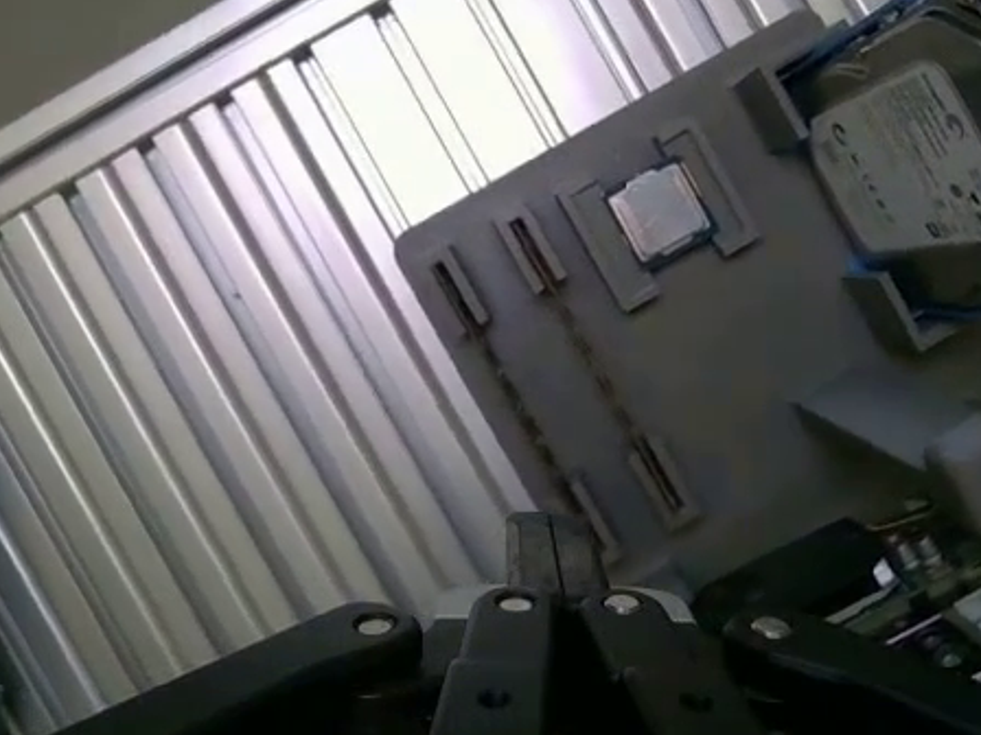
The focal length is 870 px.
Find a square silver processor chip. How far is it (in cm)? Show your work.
Pixel: (664, 219)
Endpoints: (641, 176), (679, 251)
Size in the image = √((679 − 641)² + (251 − 176)²) = 84 px
Actual size ≈ 3.4 cm
Depth = focal length × actual size / size in the image = 870 × 3.4 / 84 = 35.2 cm
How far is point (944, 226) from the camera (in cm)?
28.5
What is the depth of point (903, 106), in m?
0.271
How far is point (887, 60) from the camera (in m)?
0.265
